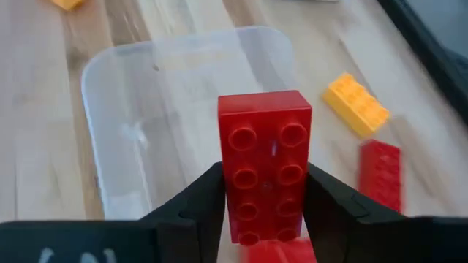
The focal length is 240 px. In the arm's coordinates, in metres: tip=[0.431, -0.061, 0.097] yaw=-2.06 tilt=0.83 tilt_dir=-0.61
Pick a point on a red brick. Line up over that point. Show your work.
Red brick: at (265, 164)
Where the gripper would land: (260, 173)
Offset right in the picture ≈ -0.003 m
Offset up in the picture ≈ -0.004 m
Picture right, in the arm's axes = (cos(yaw), sin(yaw)) = (cos(-2.06), sin(-2.06)) = (-0.470, -0.883)
Picture up, in the arm's axes = (-sin(yaw), cos(yaw)) = (0.883, -0.470)
Move = offset right × picture right + offset up × picture up = -0.003 × (-0.470, -0.883) + (-0.004) × (0.883, -0.470) = (-0.002, 0.005) m
Goal = tip + move = (0.431, -0.061) + (-0.002, 0.005) = (0.429, -0.056) m
Length of the move = √((-0.002)² + 0.005²) = 0.005 m
Lined up to begin with (within 0.02 m)? 0.005 < 0.02, so yes
